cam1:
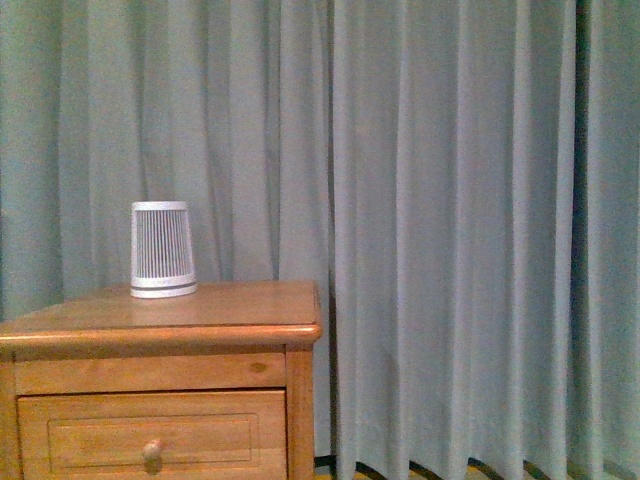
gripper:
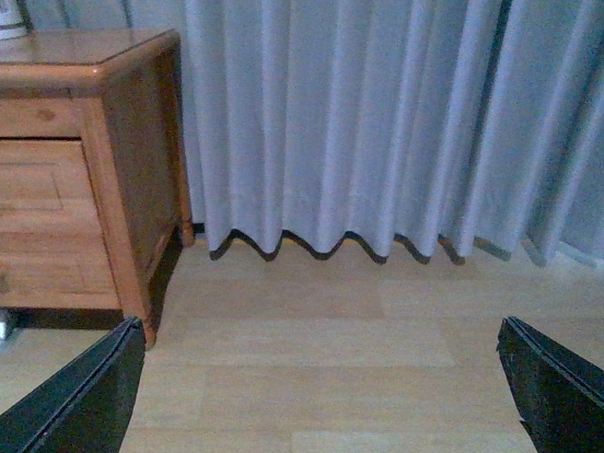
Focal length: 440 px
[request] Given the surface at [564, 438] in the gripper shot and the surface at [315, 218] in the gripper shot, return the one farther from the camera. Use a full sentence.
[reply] When the surface at [564, 438] in the gripper shot and the surface at [315, 218] in the gripper shot are compared by camera distance, the farther is the surface at [315, 218] in the gripper shot.
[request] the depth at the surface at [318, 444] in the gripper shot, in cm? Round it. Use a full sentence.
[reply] From the lens, the surface at [318, 444] in the gripper shot is about 64cm away.
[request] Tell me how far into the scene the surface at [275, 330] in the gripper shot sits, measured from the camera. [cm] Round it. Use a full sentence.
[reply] The z-distance from the camera to the surface at [275, 330] in the gripper shot is 84cm.
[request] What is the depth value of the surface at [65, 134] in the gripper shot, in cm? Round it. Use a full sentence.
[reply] Relative to the camera, the surface at [65, 134] in the gripper shot sits at a depth of 57cm.
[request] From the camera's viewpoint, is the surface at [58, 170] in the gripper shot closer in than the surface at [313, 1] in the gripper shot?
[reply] Yes.
